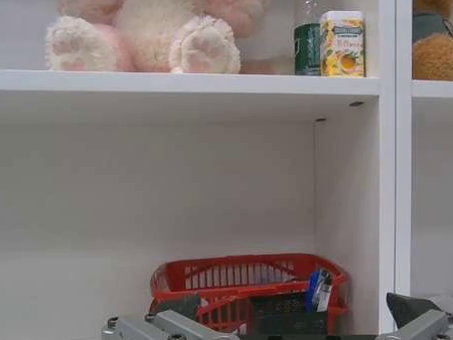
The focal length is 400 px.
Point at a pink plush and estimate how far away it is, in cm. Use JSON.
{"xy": [171, 18], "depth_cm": 45.3}
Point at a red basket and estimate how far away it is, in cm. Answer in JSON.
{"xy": [232, 298], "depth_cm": 45.1}
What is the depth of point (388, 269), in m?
0.43
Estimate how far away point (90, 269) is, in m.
0.59
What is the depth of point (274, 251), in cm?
65.1
